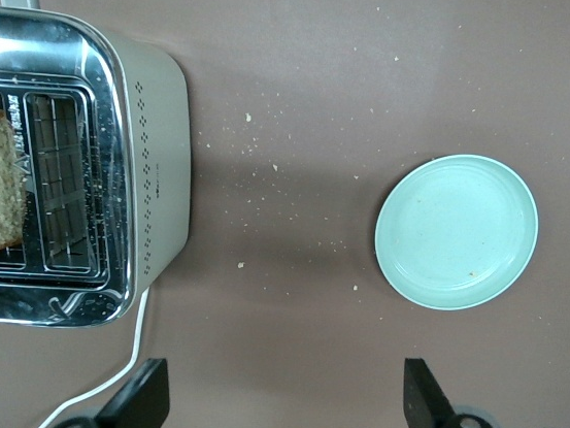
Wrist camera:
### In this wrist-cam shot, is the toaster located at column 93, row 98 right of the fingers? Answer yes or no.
no

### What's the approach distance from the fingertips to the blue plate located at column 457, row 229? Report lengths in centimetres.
34.2cm

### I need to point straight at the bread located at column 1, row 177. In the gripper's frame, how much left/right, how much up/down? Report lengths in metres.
left by 0.230m and up by 0.079m

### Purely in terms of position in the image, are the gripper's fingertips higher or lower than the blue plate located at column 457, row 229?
lower

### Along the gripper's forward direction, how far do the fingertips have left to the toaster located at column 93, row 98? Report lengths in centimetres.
13.6cm

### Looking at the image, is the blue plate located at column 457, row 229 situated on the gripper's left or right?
right

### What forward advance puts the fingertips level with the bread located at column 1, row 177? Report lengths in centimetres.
14.8cm

